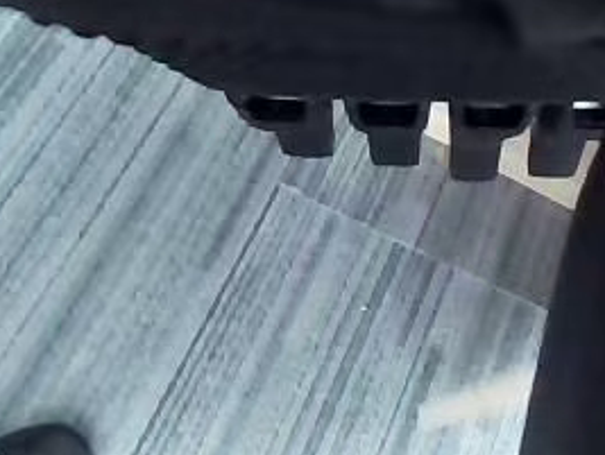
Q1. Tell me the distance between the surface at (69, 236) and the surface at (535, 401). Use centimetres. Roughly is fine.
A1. 57 centimetres

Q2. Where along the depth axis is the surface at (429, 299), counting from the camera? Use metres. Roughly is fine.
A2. 0.62 metres

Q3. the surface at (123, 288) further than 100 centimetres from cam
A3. no

